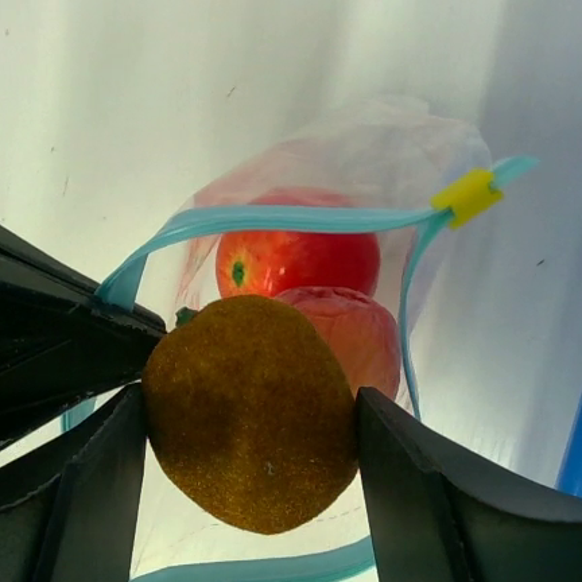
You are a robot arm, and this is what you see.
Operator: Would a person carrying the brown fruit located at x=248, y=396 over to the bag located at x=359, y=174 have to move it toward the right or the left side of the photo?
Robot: right
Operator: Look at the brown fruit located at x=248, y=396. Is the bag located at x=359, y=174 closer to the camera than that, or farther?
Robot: farther
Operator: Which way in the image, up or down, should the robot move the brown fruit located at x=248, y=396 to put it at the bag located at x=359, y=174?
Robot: up
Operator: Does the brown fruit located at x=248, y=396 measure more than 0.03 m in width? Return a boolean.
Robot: true
